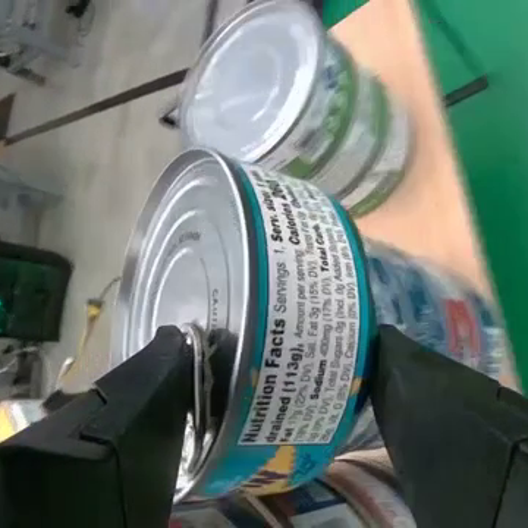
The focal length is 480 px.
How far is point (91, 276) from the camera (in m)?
2.713
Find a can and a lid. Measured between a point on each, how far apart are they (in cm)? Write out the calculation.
Can: pixel (247, 257), depth ≈ 8.9 cm
Lid: pixel (250, 79), depth ≈ 22.1 cm
Gap across the image ≈ 8.6 cm
Depth gap = 22.1 − 8.9 = 13.2 cm
Total distance = √(gap across the image² + depth gap²) = √(8.6² + 13.2²) = 15.8 cm
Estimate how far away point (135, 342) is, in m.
0.140
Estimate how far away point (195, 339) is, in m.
0.104
